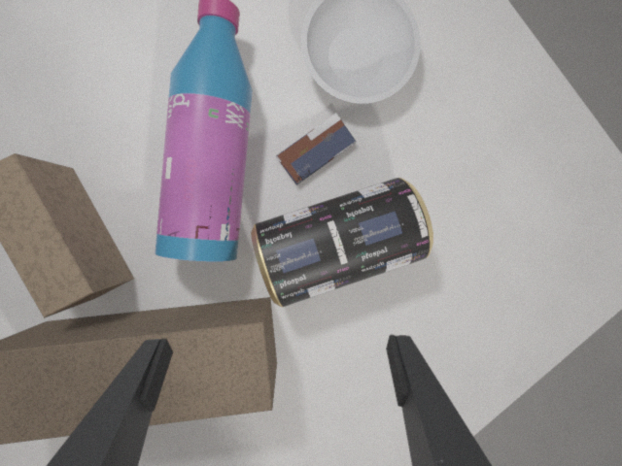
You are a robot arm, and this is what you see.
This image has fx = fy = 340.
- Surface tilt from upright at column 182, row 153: 73 deg
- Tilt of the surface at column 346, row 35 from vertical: 89 deg
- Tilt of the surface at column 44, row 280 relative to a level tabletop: 0 deg
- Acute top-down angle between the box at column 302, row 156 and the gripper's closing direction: 35 deg
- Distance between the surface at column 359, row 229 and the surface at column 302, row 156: 9.0 cm
